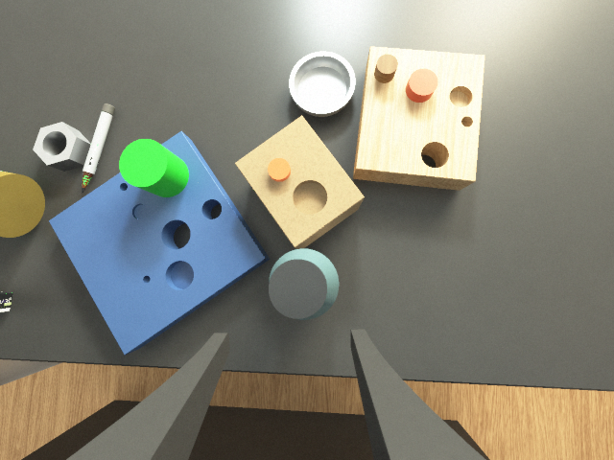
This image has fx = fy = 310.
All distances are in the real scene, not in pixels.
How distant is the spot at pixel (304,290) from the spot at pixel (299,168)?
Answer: 12 centimetres
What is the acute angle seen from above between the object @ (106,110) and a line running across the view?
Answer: 76°
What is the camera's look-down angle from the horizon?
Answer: 83°
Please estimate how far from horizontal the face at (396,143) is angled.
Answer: 0°
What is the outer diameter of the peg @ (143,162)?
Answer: 4 centimetres
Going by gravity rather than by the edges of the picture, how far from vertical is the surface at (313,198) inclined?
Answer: 90°
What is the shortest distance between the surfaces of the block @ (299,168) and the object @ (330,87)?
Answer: 2 centimetres
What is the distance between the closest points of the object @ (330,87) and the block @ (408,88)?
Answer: 1 centimetre
